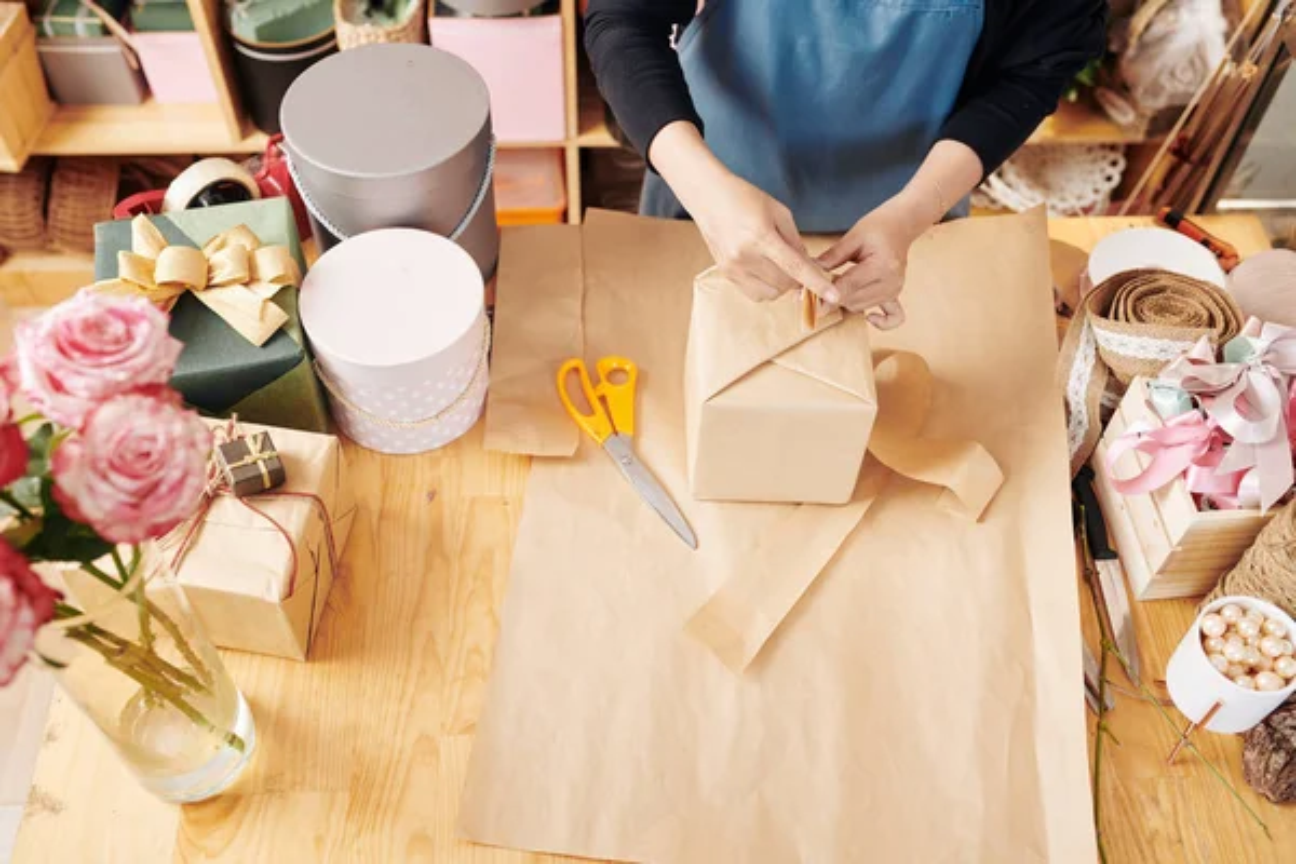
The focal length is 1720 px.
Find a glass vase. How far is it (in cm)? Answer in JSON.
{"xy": [147, 675], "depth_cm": 127.4}
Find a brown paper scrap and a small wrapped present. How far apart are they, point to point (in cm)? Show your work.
Brown paper scrap: at (785, 543), depth ≈ 149.8 cm
Small wrapped present: at (212, 335), depth ≈ 142.4 cm
Difference in the image plane ≈ 51.2 cm
Depth difference = 149.8 − 142.4 = 7.4 cm
Distance = √(difference in the image plane² + depth difference²) = √(51.2² + 7.4²) = 51.7 cm
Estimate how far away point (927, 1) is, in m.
1.553
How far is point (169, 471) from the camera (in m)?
1.060
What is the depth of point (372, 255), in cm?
149.8
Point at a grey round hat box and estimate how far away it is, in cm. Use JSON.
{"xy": [394, 145], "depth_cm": 150.8}
